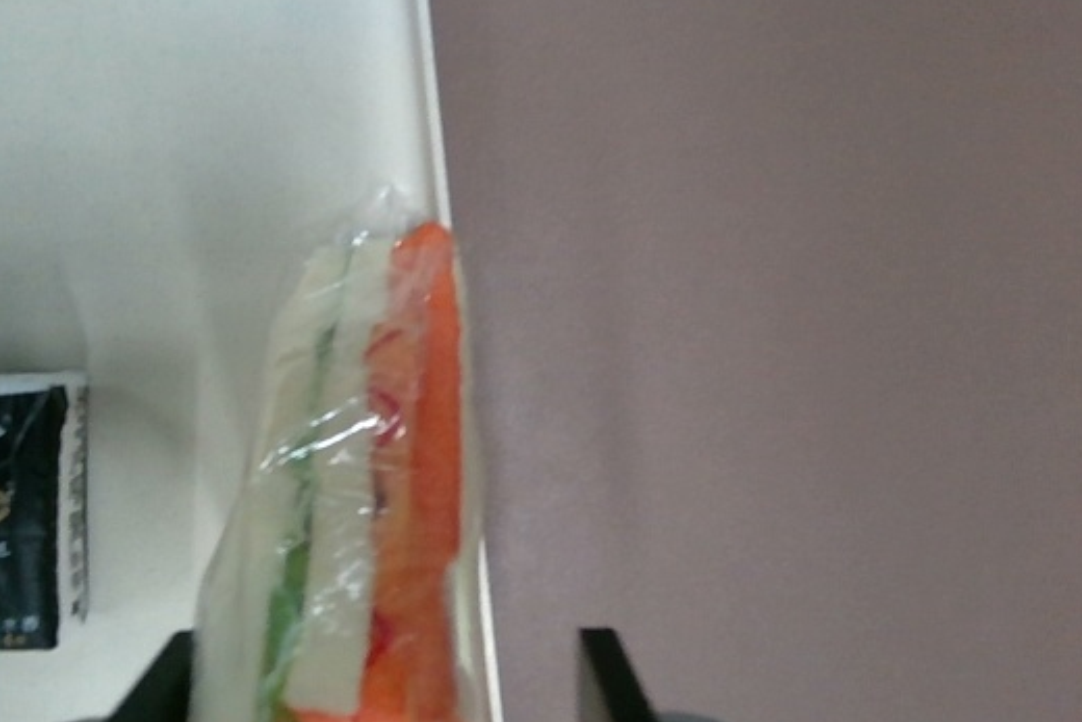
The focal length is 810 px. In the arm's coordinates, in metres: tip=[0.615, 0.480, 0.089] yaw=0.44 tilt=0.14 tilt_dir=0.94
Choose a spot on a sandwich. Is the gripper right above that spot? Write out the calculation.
Sandwich: pixel (363, 519)
Spot straight below the gripper: (402, 651)
Offset right in the picture ≈ -0.007 m
Offset up in the picture ≈ 0.028 m
Picture right, in the arm's axes = (cos(yaw), sin(yaw)) = (cos(0.44), sin(0.44)) = (0.905, 0.426)
Picture up, in the arm's axes = (-sin(yaw), cos(yaw)) = (-0.426, 0.905)
Move = offset right × picture right + offset up × picture up = -0.007 × (0.905, 0.426) + 0.028 × (-0.426, 0.905) = (-0.018, 0.022) m
Goal = tip + move = (0.615, 0.480) + (-0.018, 0.022) = (0.597, 0.502) m
Distance to move = √((-0.018)² + 0.022²) = 0.028 m
Lined up (within 0.02 m)? 0.028 ≥ 0.02, so no
